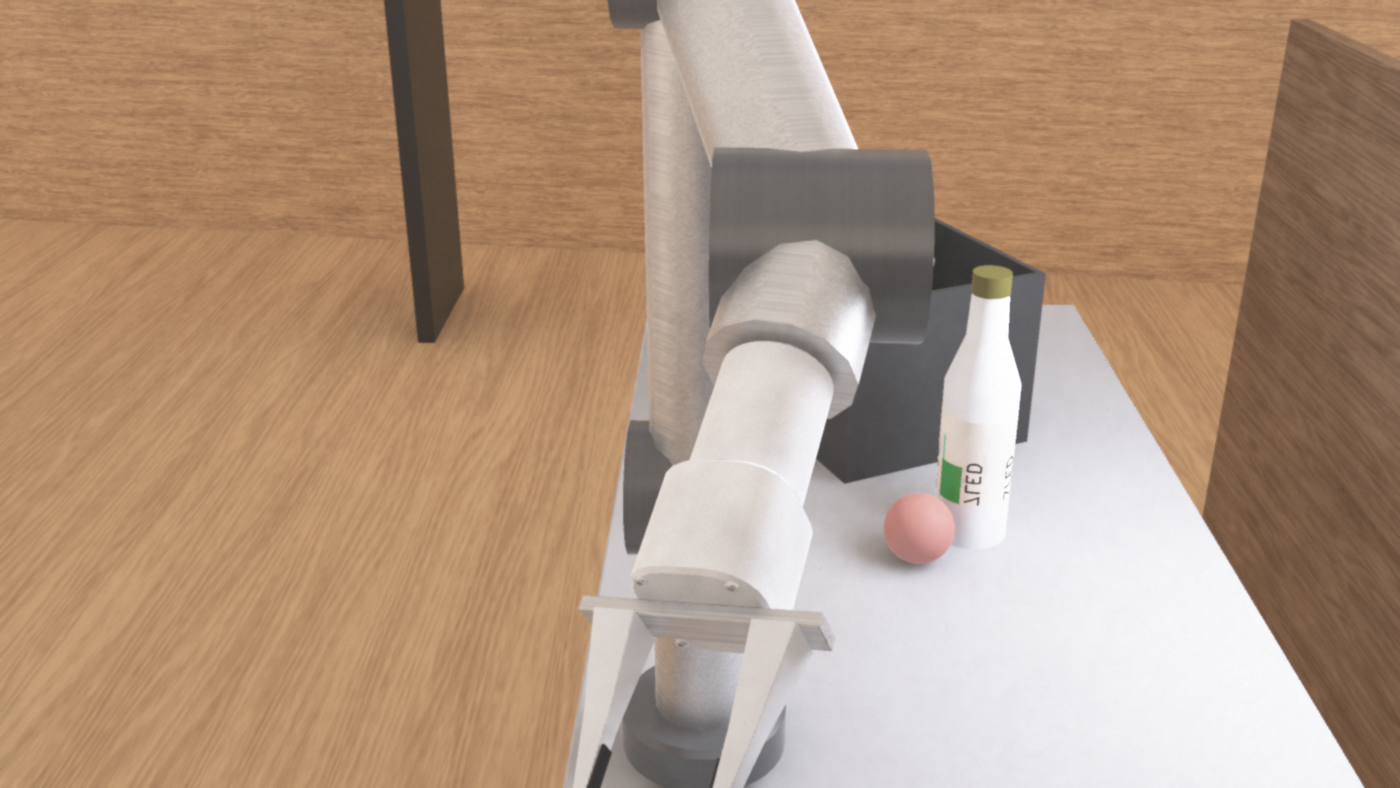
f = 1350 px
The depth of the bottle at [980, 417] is one hundred six centimetres.
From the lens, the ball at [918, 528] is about one hundred six centimetres away.
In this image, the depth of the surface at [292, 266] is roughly four hundred twenty-three centimetres.
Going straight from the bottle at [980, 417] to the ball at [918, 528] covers ten centimetres.
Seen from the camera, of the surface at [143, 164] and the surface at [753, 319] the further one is the surface at [143, 164].
